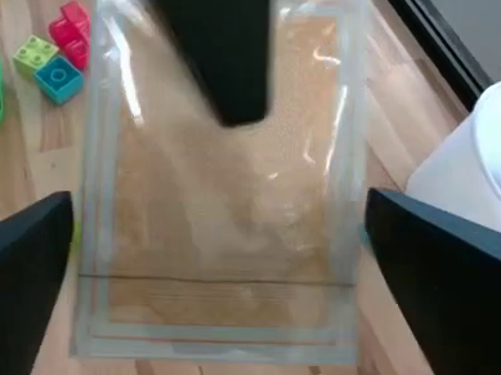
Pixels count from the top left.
In this image, is the blue brick at pixel <58, 77> narrower than 2 inches? Return JSON. -> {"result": true}
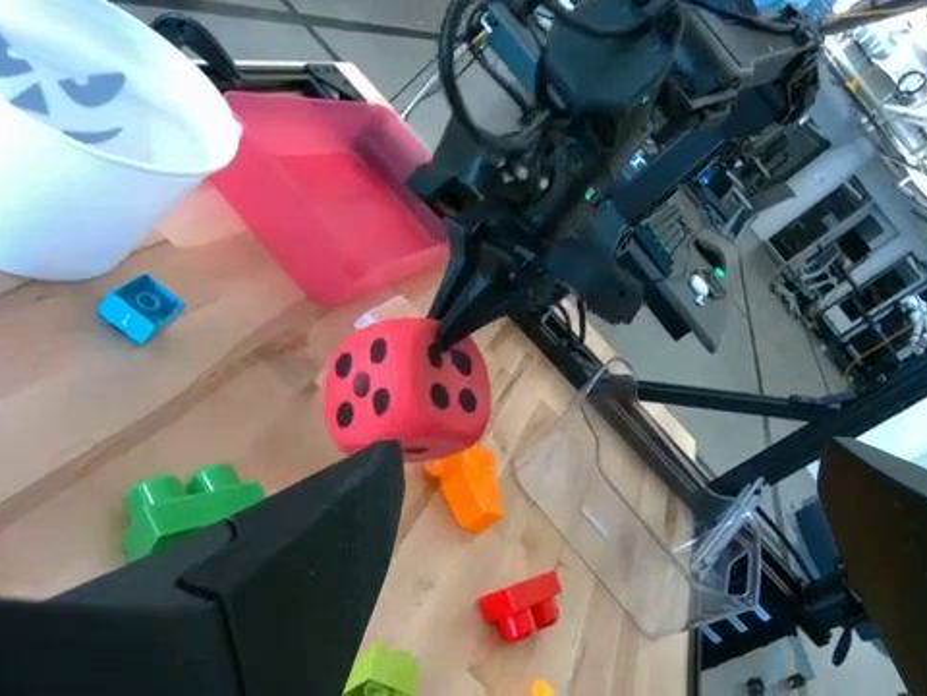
In this image, is the red die at pixel <406, 395> narrower than 2 inches? Return JSON. -> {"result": false}
